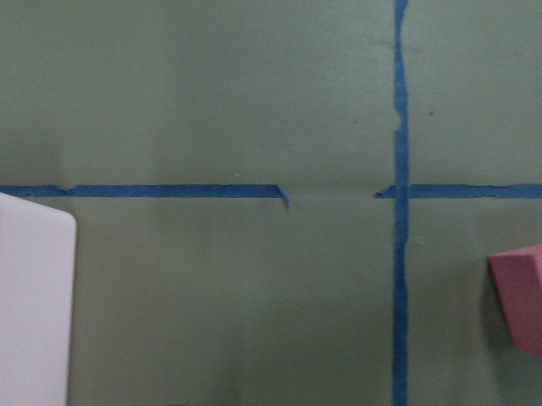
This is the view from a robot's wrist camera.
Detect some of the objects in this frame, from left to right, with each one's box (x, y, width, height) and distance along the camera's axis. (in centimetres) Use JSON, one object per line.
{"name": "blue tape", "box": [0, 184, 290, 20], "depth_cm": 30.8}
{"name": "blue tape", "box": [375, 184, 167, 15], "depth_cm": 28.4}
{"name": "blue tape", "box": [392, 0, 17, 406], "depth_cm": 28.7}

